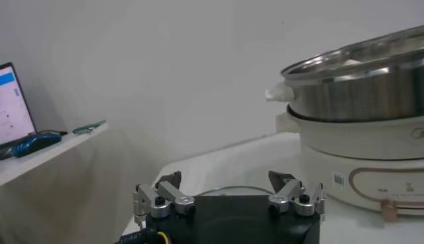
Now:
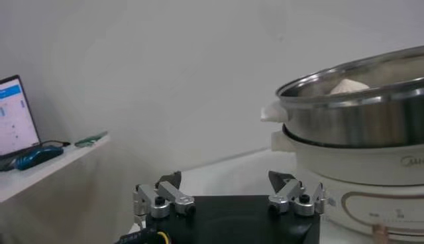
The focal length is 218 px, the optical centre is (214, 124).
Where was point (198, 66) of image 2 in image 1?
[198, 52]
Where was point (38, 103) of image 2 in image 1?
[33, 92]
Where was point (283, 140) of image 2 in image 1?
[289, 120]
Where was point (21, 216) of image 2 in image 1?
[18, 209]
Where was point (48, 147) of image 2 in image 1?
[46, 134]
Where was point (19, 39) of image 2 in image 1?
[11, 25]
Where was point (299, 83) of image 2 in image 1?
[304, 66]
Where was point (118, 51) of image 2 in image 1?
[115, 37]
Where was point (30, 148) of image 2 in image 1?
[26, 137]
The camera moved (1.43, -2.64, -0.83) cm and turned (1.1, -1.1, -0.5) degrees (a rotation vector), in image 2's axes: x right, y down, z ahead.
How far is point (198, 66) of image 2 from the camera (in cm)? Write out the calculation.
Same point in image 1: (198, 52)
Lens distortion: small
Without the rotation = (198, 52) rotated by (-1.1, 1.1, 0.5) degrees = (203, 57)
Disparity in y = 57 - 66 = -9 px, too small to triangulate
Depth by eye ≈ 67.7 cm
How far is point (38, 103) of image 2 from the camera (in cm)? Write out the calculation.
Same point in image 1: (33, 92)
Lens distortion: small
Without the rotation = (33, 92) rotated by (-1.1, 1.1, 0.5) degrees = (41, 95)
Disparity in y = 95 - 103 = -8 px, too small to triangulate
Depth by eye ≈ 76.5 cm
